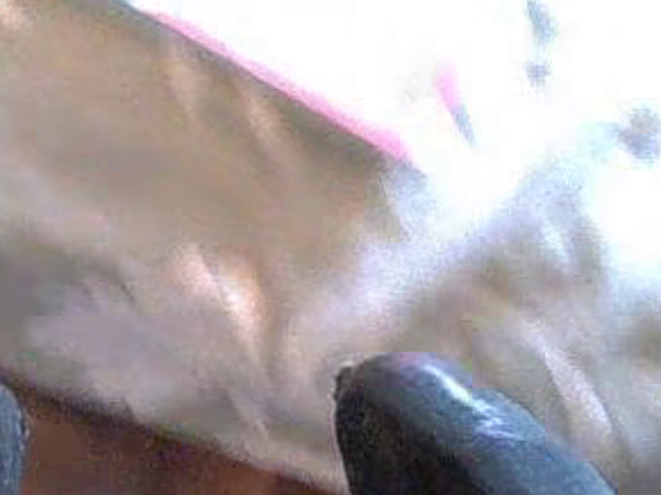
Work out how far pixel 346,241 is from the camera's viewpoint.
262mm.
How far away does pixel 82,112 sit from the point where this was shot?
249mm.
Camera distance of pixel 539,200?
261mm.
